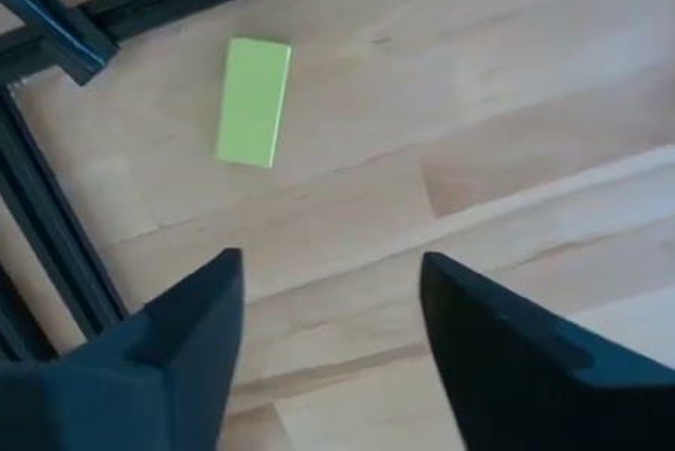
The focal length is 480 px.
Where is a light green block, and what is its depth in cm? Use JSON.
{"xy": [253, 101], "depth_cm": 23.2}
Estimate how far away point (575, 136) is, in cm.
25.7
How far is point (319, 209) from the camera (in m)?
0.27
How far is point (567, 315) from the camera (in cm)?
29.9
